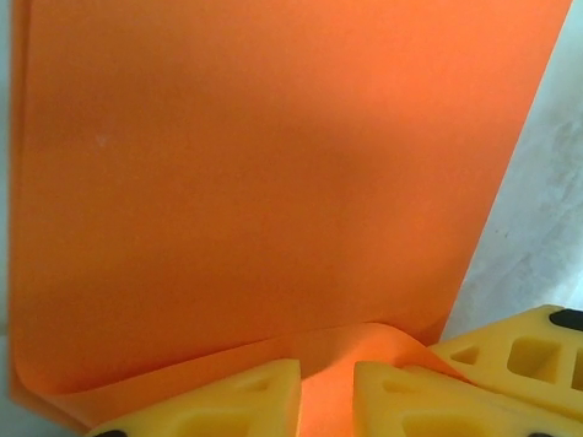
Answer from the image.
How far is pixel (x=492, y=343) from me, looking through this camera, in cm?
The camera is 10.1 centimetres from pixel (x=492, y=343).
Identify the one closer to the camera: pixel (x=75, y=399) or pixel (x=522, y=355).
Pixel (x=75, y=399), by the look of it.
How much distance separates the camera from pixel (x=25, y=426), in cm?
It's 6.6 centimetres away.
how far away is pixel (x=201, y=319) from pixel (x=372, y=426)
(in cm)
~3.0 centimetres
